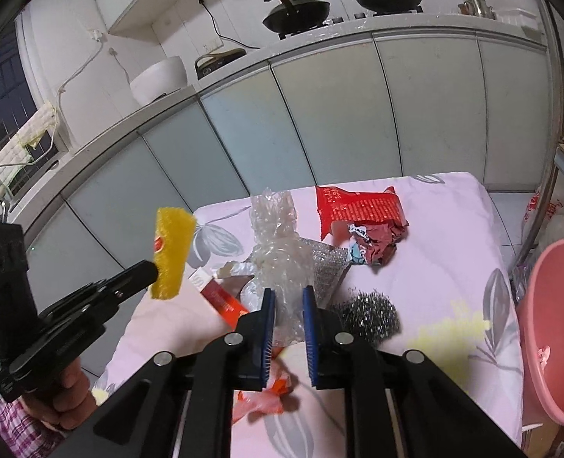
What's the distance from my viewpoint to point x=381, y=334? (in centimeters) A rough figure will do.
about 16cm
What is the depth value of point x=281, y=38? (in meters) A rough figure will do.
about 0.79m
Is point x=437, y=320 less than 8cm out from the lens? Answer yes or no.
no
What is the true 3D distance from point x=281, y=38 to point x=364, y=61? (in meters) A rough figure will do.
about 0.44m
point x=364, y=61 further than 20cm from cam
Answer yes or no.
yes
